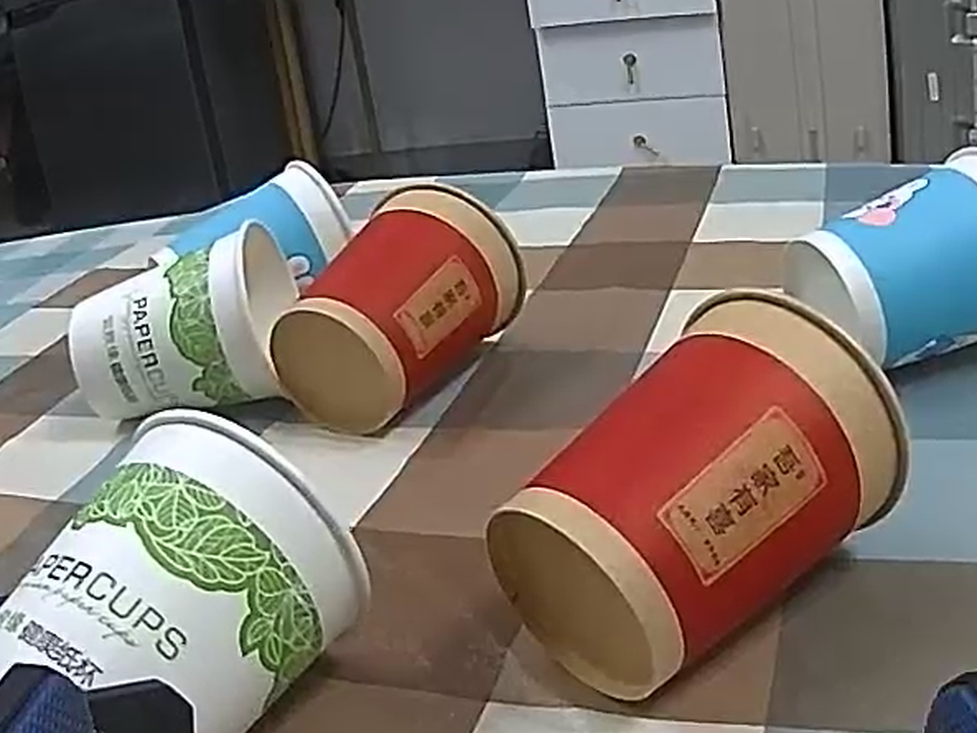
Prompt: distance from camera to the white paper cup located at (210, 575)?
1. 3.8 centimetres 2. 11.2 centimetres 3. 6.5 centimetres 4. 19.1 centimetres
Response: 4. 19.1 centimetres

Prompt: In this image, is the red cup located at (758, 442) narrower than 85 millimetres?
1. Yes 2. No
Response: 1. Yes

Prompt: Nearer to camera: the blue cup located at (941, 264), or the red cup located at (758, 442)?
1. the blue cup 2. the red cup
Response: 2. the red cup

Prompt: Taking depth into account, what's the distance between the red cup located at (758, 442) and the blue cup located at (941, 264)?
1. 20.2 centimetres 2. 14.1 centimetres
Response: 2. 14.1 centimetres

